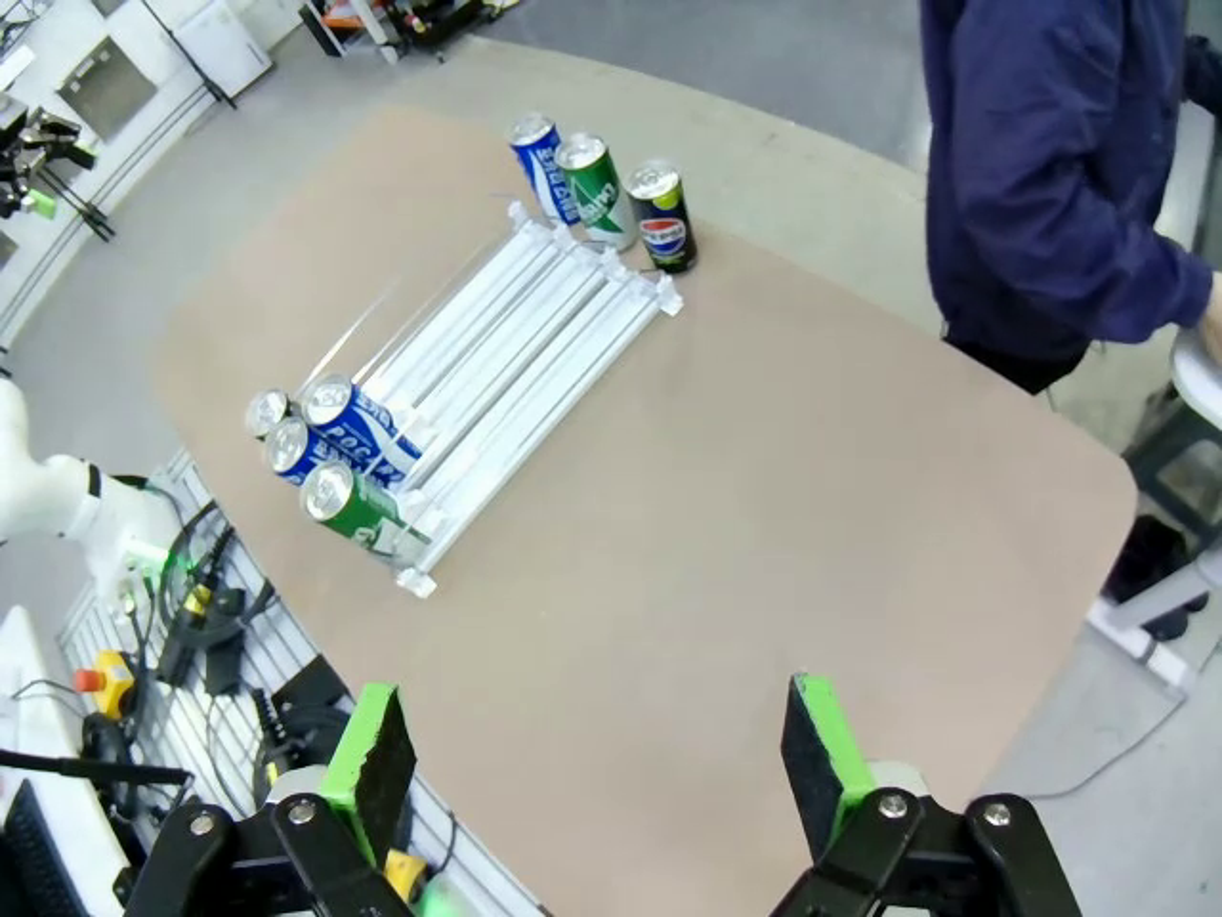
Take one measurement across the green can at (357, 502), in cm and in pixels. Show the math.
Physical size ≈ 5.0 cm
Endpoints: (339, 534), (370, 481)
Size in pixels = √((370 - 339)² + (534 - 481)²) = 61 px
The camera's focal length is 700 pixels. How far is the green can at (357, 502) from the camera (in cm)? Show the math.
Depth = focal length · physical size / size in pixels = 700 · 5.0 / 61 = 57.4 cm
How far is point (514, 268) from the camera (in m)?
0.743
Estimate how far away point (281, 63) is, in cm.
313.2
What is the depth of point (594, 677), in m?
0.554
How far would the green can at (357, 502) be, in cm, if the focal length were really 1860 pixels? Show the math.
Depth = focal length · physical size / size in pixels = 1860 · 5.0 / 61 = 152.5 cm
